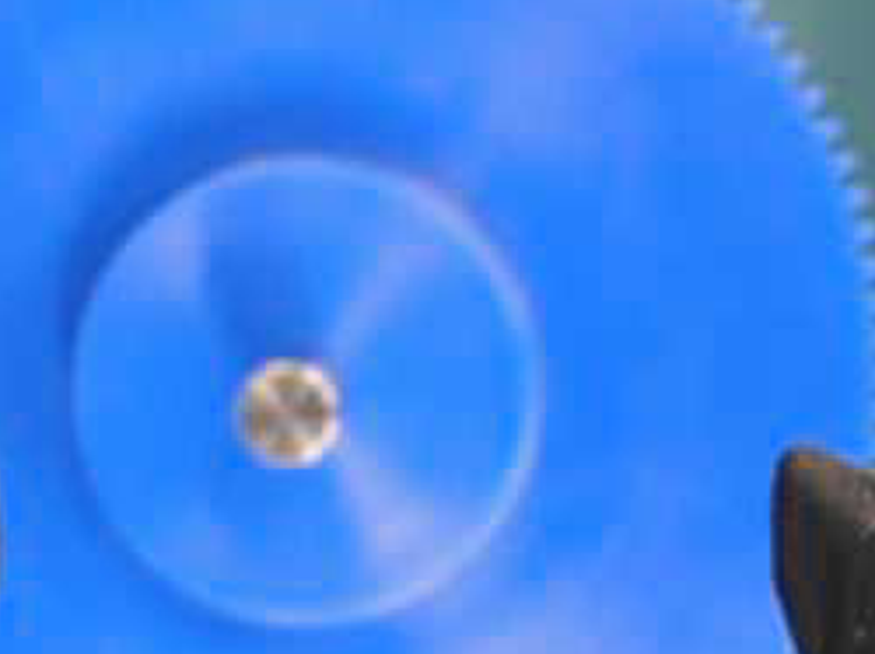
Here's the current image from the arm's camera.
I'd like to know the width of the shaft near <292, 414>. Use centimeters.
approximately 1.2 cm
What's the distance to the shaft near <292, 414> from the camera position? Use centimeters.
approximately 26.3 cm
